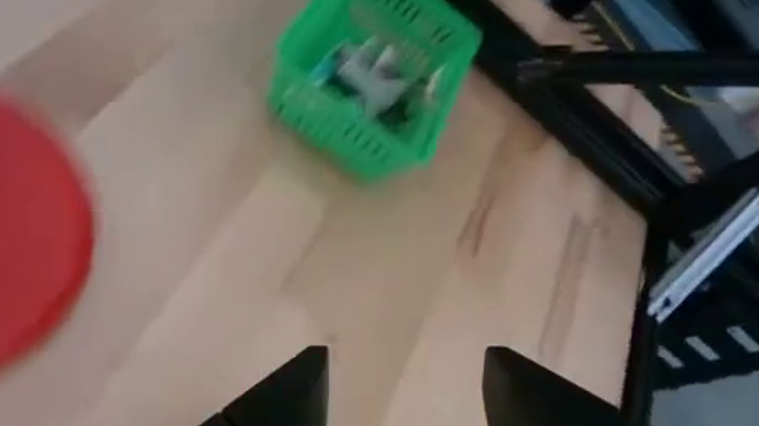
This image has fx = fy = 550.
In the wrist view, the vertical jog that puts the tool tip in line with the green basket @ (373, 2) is one hundred twelve millimetres up.
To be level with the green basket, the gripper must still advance three hundred seventy-seven millimetres.
